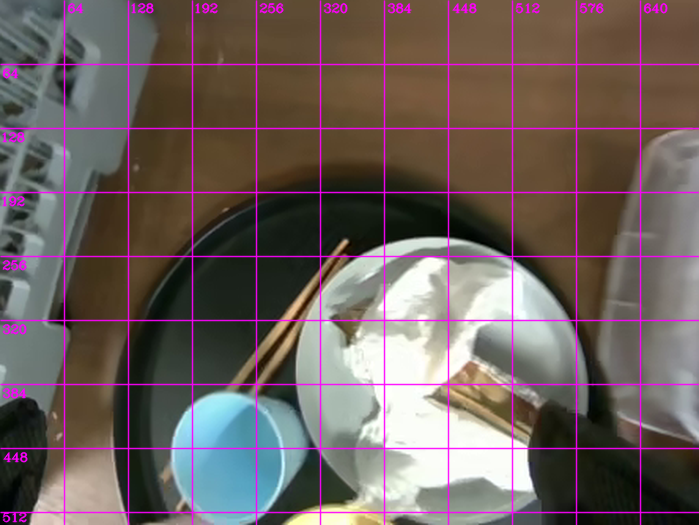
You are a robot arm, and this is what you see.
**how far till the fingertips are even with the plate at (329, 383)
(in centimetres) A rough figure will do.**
23 centimetres.

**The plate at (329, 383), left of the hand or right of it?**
Right.

